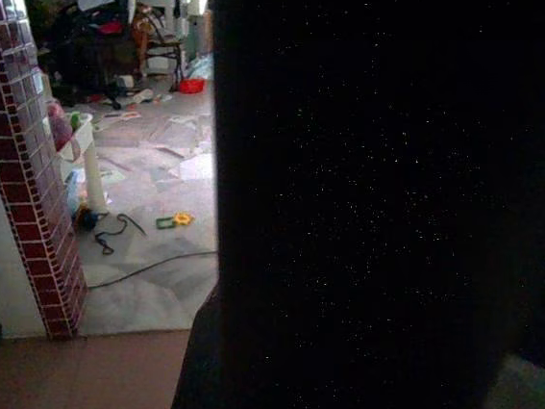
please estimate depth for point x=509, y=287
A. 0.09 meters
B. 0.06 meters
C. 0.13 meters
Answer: B
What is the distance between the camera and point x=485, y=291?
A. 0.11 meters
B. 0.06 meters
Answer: B
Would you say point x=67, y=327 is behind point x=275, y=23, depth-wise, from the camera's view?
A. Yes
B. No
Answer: A
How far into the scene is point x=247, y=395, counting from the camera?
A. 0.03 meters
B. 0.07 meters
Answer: B
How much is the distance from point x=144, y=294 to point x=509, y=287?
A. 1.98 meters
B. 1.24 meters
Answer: B
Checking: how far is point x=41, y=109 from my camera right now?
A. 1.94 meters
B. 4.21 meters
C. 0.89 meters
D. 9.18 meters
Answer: C
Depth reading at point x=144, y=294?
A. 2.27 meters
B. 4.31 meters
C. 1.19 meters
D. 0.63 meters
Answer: C
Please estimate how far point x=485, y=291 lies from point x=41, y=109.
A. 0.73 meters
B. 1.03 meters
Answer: B
